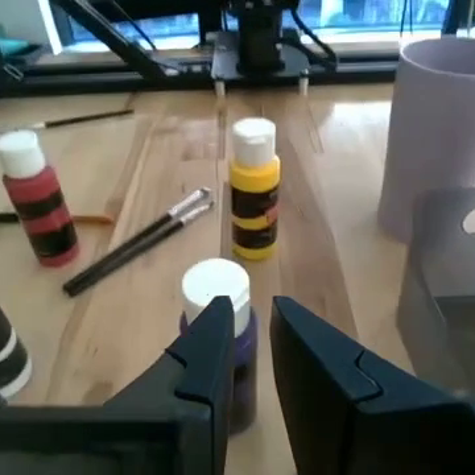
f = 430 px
Operator: Suppose the picture is spun 180°: on which side of the yellow-labelled bottle at (253, 166) does the purple cup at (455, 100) land, left or right?
Robot: left
Operator: When the yellow-labelled bottle at (253, 166) is pulled away from the purple cup, which side of the yellow-labelled bottle at (253, 166) goes last, left or right?
Robot: right
